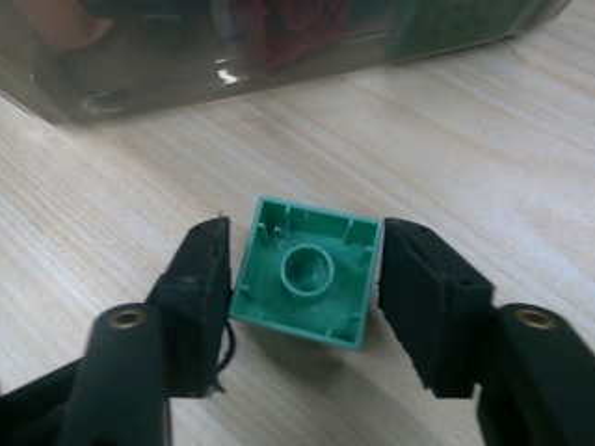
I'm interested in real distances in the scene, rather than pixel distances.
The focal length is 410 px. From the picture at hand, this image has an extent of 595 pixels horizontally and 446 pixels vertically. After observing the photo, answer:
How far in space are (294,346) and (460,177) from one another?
2.91 inches

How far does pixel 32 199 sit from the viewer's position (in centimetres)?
13.0

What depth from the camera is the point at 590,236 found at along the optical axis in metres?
0.125

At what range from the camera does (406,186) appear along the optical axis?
13.0 cm

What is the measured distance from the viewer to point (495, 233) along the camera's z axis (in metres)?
0.125

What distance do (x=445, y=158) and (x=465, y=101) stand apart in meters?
0.023

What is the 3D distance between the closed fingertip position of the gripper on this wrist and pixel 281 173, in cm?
3.0

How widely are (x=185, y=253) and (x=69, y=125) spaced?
92 mm

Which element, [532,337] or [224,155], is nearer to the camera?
[532,337]

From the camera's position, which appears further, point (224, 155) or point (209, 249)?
point (224, 155)

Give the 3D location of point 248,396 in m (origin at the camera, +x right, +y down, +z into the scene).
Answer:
(-0.014, 0.048, 0.111)

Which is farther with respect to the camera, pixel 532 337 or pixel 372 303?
pixel 372 303

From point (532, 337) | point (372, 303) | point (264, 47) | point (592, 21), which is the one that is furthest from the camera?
point (592, 21)

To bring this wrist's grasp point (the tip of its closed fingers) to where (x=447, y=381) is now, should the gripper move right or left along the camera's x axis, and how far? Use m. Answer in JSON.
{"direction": "right", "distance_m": 0.026}

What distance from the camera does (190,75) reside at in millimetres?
123

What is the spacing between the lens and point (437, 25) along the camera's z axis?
0.129m

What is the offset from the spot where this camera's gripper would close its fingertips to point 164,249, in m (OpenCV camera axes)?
(-0.043, 0.002, 0.012)

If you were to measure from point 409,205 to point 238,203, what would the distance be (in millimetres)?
54

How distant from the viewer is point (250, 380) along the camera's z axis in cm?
11.3

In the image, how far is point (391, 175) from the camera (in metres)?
0.131

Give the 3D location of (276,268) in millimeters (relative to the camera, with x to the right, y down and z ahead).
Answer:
(-5, 11, 99)

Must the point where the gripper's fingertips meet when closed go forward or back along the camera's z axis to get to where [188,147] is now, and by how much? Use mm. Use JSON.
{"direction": "forward", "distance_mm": 22}

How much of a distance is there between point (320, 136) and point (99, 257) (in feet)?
0.268

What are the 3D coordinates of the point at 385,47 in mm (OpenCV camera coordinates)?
(29, -58, 136)

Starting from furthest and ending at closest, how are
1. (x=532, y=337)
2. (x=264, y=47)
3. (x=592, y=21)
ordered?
(x=592, y=21)
(x=264, y=47)
(x=532, y=337)

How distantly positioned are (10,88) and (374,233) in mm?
108

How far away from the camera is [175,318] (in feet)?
0.227
